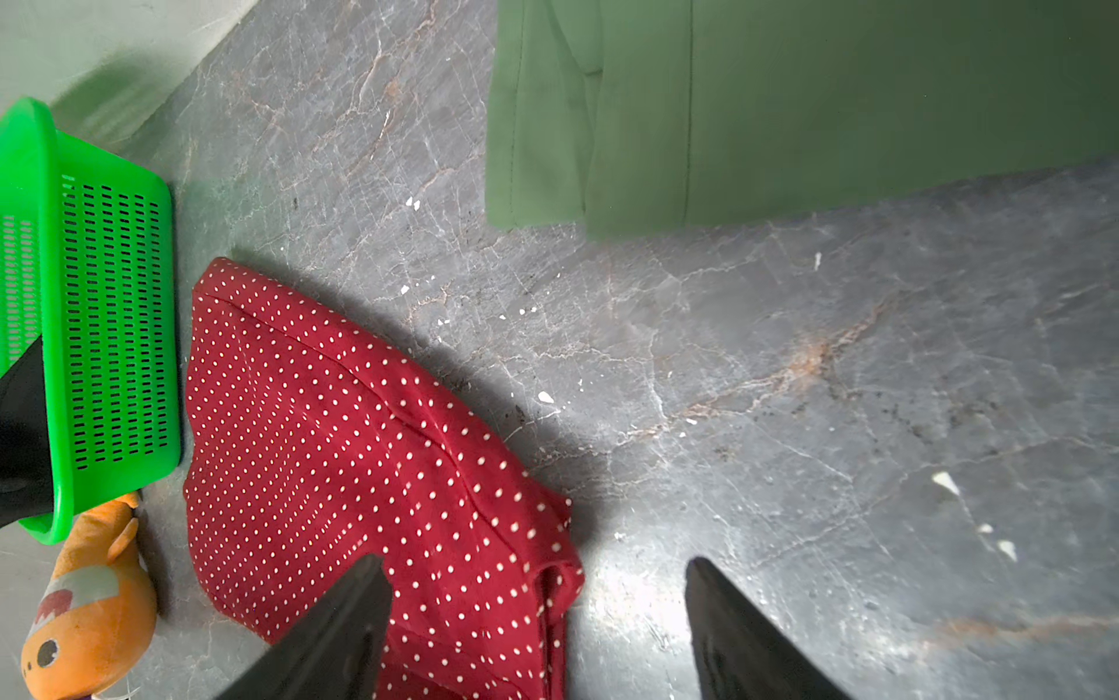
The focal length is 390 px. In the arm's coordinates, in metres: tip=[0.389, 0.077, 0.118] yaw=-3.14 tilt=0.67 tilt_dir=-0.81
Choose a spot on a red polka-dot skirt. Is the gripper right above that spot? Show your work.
Red polka-dot skirt: at (347, 462)
Where the gripper would land: (646, 464)
Offset right in the picture ≈ -0.205 m
Offset up in the picture ≈ -0.024 m
Picture right, in the arm's axes = (cos(yaw), sin(yaw)) = (cos(-3.14), sin(-3.14)) = (-1.000, -0.002)
Picture up, in the arm's axes = (-sin(yaw), cos(yaw)) = (0.002, -1.000)
Move = offset right · picture right + offset up · picture up = -0.205 · (-1.000, -0.002) + (-0.024) · (0.002, -1.000) = (0.205, 0.024) m
New position = tip + move = (0.389, 0.077) + (0.205, 0.024) = (0.594, 0.101) m
Length of the move = √(0.205² + 0.024²) = 0.206 m
Lined up (within 0.02 m)? 0.206 ≥ 0.02, so no
